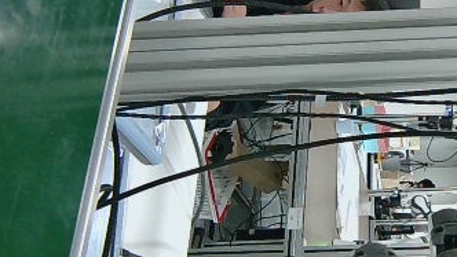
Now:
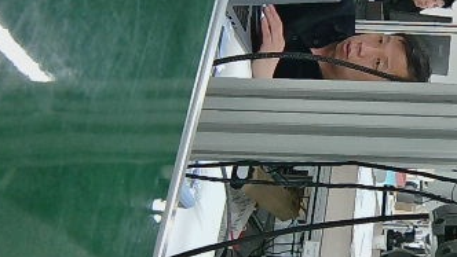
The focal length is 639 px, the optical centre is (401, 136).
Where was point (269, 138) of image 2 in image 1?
[212, 73]
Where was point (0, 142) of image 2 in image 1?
out of view
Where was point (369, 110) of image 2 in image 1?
[304, 41]
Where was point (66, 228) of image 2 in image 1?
out of view
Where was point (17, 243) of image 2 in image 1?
out of view
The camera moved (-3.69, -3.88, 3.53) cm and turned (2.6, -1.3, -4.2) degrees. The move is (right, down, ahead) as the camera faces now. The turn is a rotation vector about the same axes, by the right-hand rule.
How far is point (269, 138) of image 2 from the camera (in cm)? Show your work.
Same point in image 1: (212, 73)
Lens distortion: small
Without the rotation = (212, 73) rotated by (-2.6, 1.3, 4.2) degrees = (232, 89)
Parallax in y = 89 - 138 = -49 px
Pixels from centre = 89 - 136 = -47 px
Depth = (focal length × move down - pixels from centre × move ahead) / parallax = (639 × (-3.88) - (-47) × 3.53) / (-49) = (-2479.32 - (-165.91)) / (-49) = -2313.41 / (-49) = 47.2 cm
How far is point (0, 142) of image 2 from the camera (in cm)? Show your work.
Same point in image 1: out of view, so can't triangulate
Estimated depth ≈ 17.6 cm
